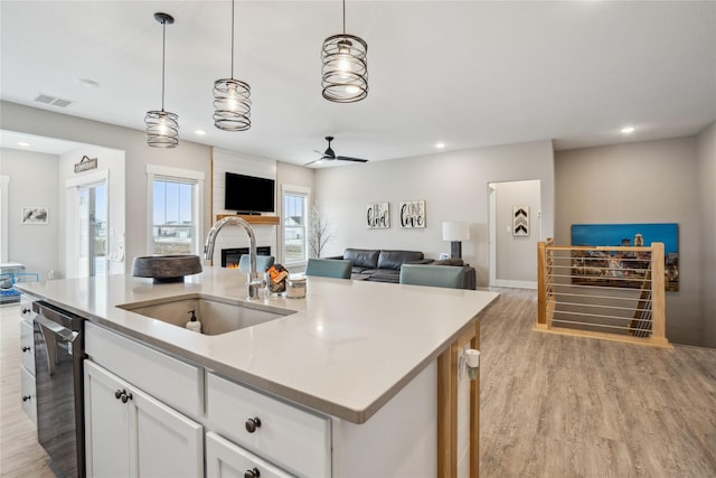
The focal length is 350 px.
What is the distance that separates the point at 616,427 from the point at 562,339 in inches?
69.9

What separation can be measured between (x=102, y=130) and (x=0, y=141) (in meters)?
2.87

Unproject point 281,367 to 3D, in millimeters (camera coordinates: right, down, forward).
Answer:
(-185, 311, 846)

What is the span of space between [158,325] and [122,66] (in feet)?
10.1

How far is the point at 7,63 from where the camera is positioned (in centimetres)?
310

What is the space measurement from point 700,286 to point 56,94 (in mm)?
9209

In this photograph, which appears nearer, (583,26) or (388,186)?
(583,26)

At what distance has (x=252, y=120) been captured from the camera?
4.74 m

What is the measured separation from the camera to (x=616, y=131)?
530 cm

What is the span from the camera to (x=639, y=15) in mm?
2494

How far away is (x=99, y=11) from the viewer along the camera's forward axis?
2.40 m

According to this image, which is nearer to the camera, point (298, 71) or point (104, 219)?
point (298, 71)

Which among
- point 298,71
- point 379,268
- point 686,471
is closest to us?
point 686,471

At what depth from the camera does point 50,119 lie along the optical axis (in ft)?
14.3

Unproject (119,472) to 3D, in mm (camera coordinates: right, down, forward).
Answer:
(-897, 878, 1314)

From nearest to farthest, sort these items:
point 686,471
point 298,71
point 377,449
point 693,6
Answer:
1. point 377,449
2. point 686,471
3. point 693,6
4. point 298,71

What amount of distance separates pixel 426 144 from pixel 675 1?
392 centimetres

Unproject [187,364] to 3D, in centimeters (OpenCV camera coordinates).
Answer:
(-50, 37, 102)

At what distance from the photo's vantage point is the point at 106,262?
5.33 m

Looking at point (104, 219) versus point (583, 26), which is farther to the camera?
point (104, 219)

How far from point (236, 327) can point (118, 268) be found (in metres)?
4.47

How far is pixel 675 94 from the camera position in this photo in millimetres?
3906

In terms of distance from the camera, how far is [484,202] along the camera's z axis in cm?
636
